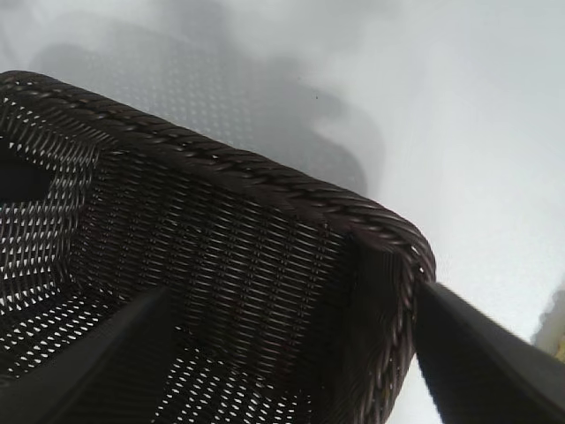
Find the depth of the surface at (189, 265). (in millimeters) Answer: 351 millimeters.
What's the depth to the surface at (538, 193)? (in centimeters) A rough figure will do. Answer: 32 centimeters.
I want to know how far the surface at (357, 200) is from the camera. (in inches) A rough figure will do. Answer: 9 inches.
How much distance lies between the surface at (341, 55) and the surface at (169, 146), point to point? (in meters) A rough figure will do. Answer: 0.16 meters.
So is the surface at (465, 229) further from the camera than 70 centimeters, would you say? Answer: No.
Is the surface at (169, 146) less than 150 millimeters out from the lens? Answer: No.
